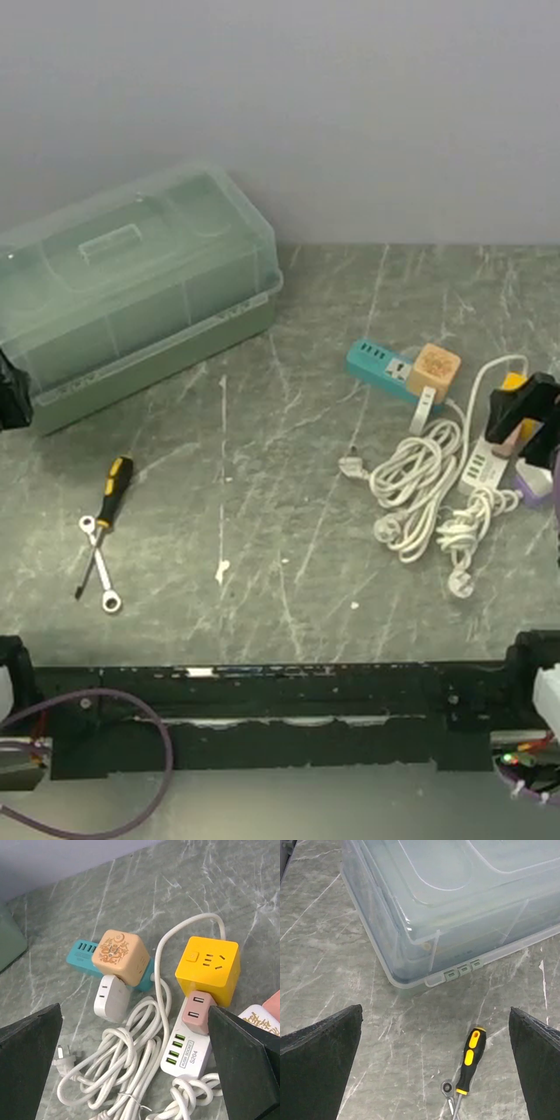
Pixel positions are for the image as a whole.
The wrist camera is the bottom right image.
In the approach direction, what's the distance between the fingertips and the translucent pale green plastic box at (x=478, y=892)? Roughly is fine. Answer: about 15 centimeters
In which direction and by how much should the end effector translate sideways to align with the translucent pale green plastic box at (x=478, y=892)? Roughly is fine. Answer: right: 4 centimeters
